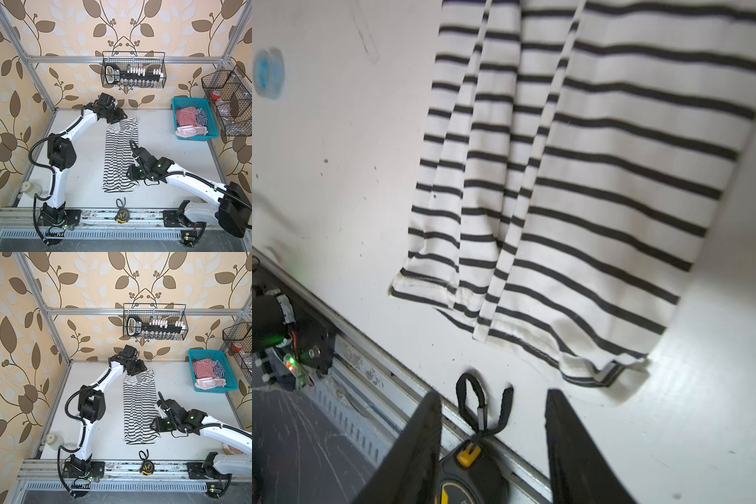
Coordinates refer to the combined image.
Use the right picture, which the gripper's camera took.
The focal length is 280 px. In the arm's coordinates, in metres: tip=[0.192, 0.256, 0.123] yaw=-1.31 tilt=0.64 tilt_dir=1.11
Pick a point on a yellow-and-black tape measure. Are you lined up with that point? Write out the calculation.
Yellow-and-black tape measure: pixel (469, 471)
Spot straight below the gripper: (488, 405)
Offset right in the image ≈ 0.012 m (measured in the arm's xy plane; from this camera angle, the point appears left of the landing spot)
Offset up in the image ≈ 0.005 m (measured in the arm's xy plane; from this camera angle, the point appears below the landing spot)
Image right, in the arm's axes = (cos(yaw), sin(yaw)) = (cos(-1.31), sin(-1.31)) = (0.258, -0.966)
Image up, in the arm's axes = (-sin(yaw), cos(yaw)) = (0.966, 0.258)
Move = offset right * image right + offset up * image up = 0.012 * (0.258, -0.966) + 0.005 * (0.966, 0.258) = (0.008, -0.010) m
Goal = tip + move = (0.192, 0.256) + (0.008, -0.010) = (0.200, 0.246) m
Length of the move = sqrt(0.008^2 + (-0.010)^2) = 0.013 m
Lined up (within 0.02 m)? 0.013 < 0.02, so yes
